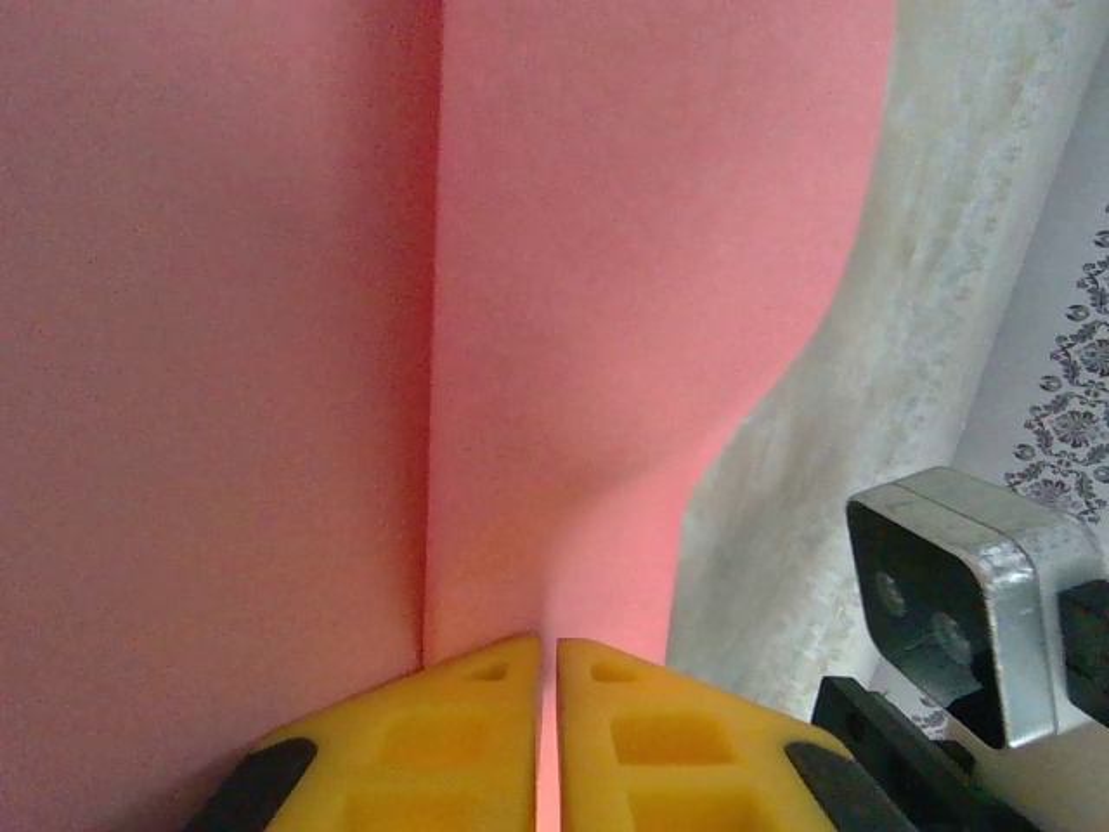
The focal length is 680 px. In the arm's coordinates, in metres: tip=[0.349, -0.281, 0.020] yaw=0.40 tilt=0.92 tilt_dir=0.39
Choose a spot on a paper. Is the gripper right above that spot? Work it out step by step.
Paper: at (572, 260)
Going straight down, the gripper lands at: (509, 647)
Offset right in the image ≈ 0.018 m
Offset up in the image ≈ 0.052 m
Image right, in the arm's axes = (cos(yaw), sin(yaw)) = (cos(0.40), sin(0.40)) = (0.921, 0.389)
Image up, in the arm's axes = (-sin(yaw), cos(yaw)) = (-0.389, 0.921)
Move = offset right · image right + offset up · image up = 0.018 · (0.921, 0.389) + 0.052 · (-0.389, 0.921) = (-0.004, 0.055) m
New position = tip + move = (0.349, -0.281) + (-0.004, 0.055) = (0.345, -0.226) m
Distance to move = √((-0.004)² + 0.055²) = 0.055 m
Lined up (within 0.02 m)? 0.055 ≥ 0.02, so no
